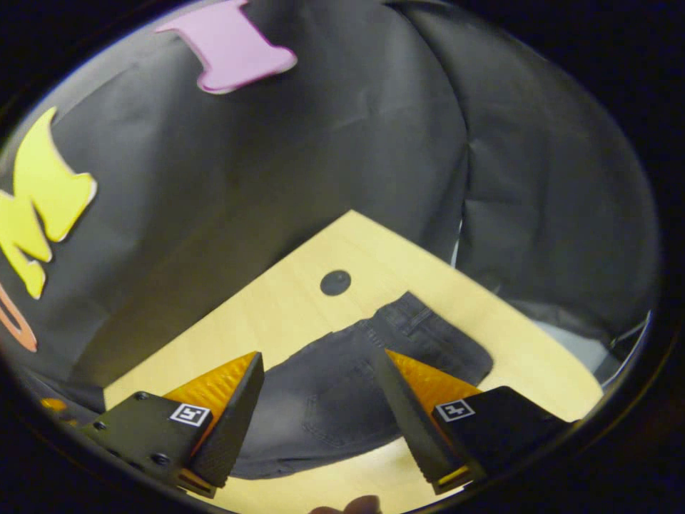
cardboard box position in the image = not in frame
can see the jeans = yes
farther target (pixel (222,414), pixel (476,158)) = pixel (476,158)
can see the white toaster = no
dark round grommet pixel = (335,282)
